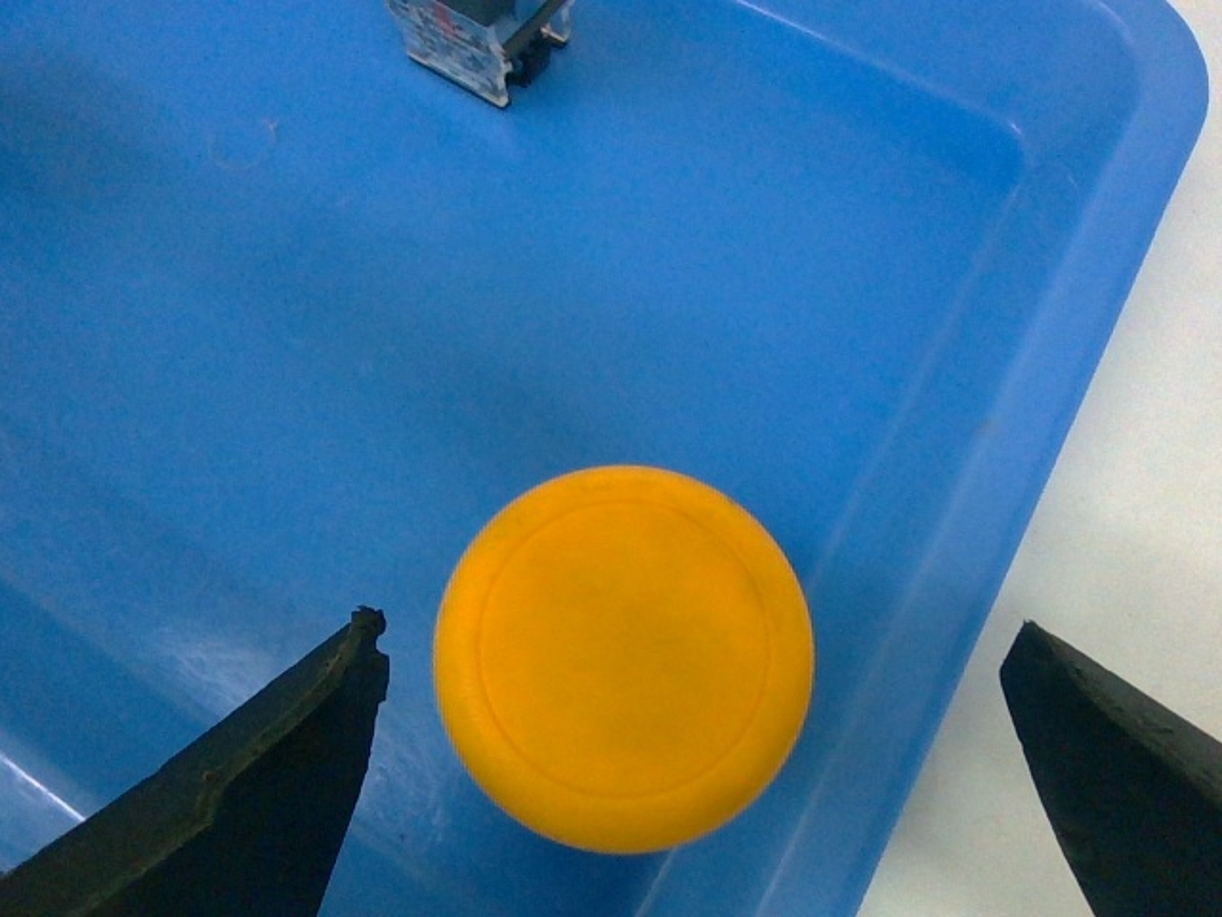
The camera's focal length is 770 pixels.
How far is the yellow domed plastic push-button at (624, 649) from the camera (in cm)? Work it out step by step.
Real size ≈ 3.9 cm
Edges: (624, 467), (624, 853)
Apparent size = 853 − 467 = 386 px
Depth = focal length × real size / apparent size = 770 × 3.9 / 386 = 7.8 cm
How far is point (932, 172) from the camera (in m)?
0.189
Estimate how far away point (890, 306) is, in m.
0.176
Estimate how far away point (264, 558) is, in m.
0.156
